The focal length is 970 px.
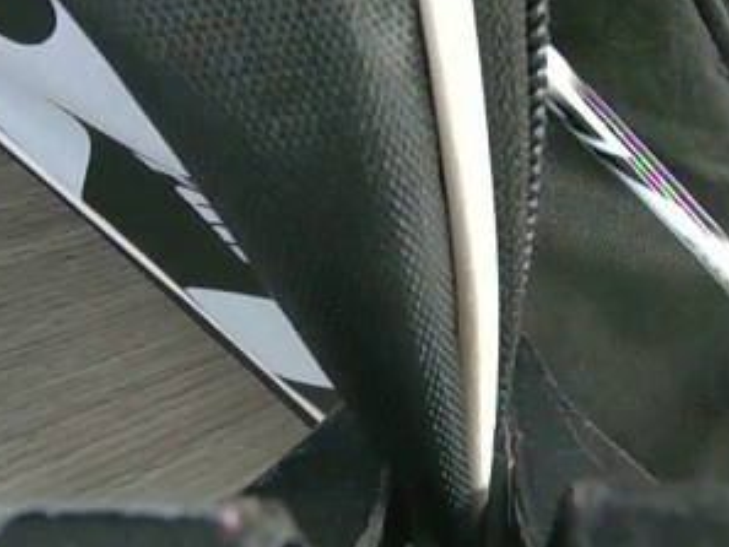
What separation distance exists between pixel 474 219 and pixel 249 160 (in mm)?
20

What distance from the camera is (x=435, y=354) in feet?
0.287

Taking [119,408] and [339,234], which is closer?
[339,234]

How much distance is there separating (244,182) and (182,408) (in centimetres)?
18.6

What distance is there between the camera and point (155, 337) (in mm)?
255

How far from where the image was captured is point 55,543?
1.44 inches

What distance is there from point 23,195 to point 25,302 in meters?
0.025

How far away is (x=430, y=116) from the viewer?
3.13 inches

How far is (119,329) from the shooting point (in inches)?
9.77

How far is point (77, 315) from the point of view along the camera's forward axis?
9.48 inches

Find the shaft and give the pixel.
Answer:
(725,283)

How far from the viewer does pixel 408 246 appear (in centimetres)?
8.2

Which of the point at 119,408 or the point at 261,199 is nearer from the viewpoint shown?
the point at 261,199

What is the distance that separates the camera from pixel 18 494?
229 millimetres

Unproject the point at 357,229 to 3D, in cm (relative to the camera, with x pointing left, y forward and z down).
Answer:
(0.0, 8.1, -0.4)

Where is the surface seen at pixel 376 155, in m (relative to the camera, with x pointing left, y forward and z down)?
(-0.001, 0.078, -0.010)

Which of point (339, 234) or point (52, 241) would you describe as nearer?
point (339, 234)

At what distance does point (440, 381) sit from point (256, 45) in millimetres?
34
